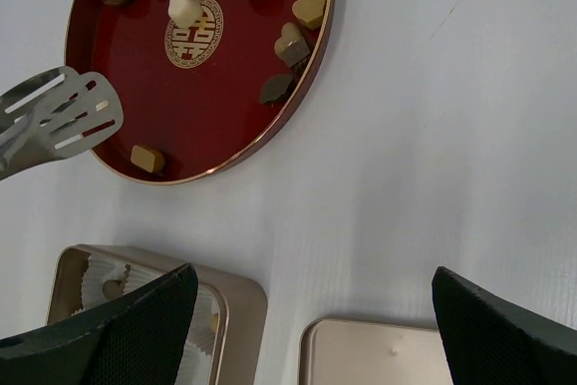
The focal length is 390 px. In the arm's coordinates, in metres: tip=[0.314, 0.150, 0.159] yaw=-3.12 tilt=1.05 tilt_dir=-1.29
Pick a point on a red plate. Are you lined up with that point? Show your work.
Red plate: pixel (195, 110)
Where the gripper would land if lowered straight down: (398, 276)
Error right in the image ≈ -0.182 m
Error up in the image ≈ 0.150 m
Image right, in the arm's axes = (cos(yaw), sin(yaw)) = (cos(-3.12), sin(-3.12)) = (-1.000, -0.022)
Image up, in the arm's axes = (-sin(yaw), cos(yaw)) = (0.022, -1.000)
Move = error right × image right + error up × image up = -0.182 × (-1.000, -0.022) + 0.150 × (0.022, -1.000) = (0.185, -0.146) m
Target = tip + move = (0.314, 0.150) + (0.185, -0.146) = (0.499, 0.004) m
Distance to move = √(0.185² + (-0.146)²) = 0.236 m
Lined up (within 0.02 m)? 0.236 ≥ 0.02, so no
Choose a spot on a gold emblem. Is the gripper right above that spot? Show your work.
Gold emblem: pixel (189, 47)
Where the gripper would land if lowered straight down: (398, 276)
Error right in the image ≈ -0.191 m
Error up in the image ≈ 0.213 m
Image right, in the arm's axes = (cos(yaw), sin(yaw)) = (cos(-3.12), sin(-3.12)) = (-1.000, -0.022)
Image up, in the arm's axes = (-sin(yaw), cos(yaw)) = (0.022, -1.000)
Move = error right × image right + error up × image up = -0.191 × (-1.000, -0.022) + 0.213 × (0.022, -1.000) = (0.196, -0.209) m
Target = tip + move = (0.314, 0.150) + (0.196, -0.209) = (0.510, -0.059) m
Distance to move = √(0.196² + (-0.209)²) = 0.287 m
Lined up (within 0.02 m)? 0.287 ≥ 0.02, so no
